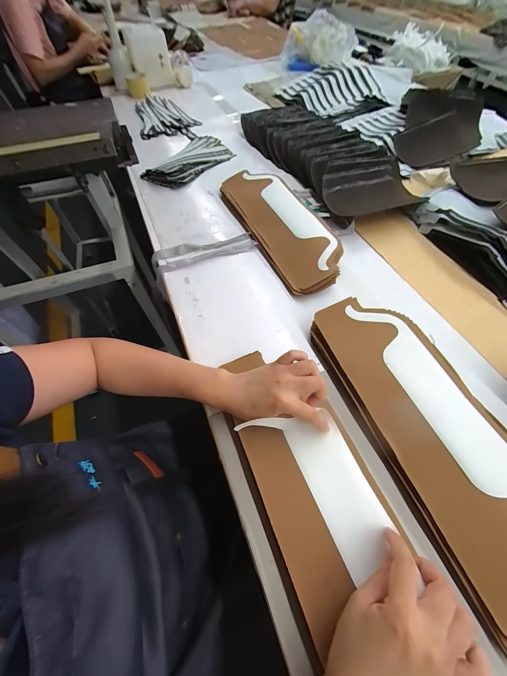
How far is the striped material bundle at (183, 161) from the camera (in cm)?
74.1
